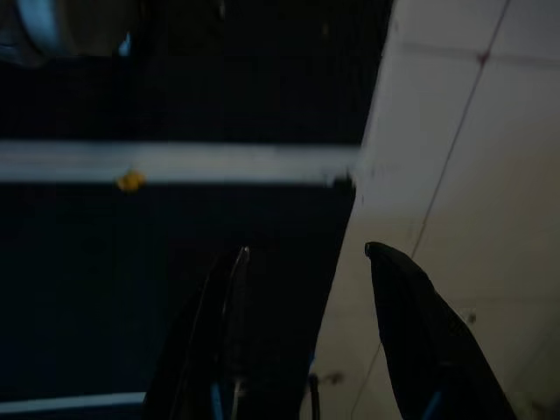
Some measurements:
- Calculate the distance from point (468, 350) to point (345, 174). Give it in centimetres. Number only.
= 52.9
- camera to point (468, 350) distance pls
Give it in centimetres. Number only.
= 7.0
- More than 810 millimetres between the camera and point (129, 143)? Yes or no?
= no
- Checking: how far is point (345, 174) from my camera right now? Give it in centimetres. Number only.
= 58.8
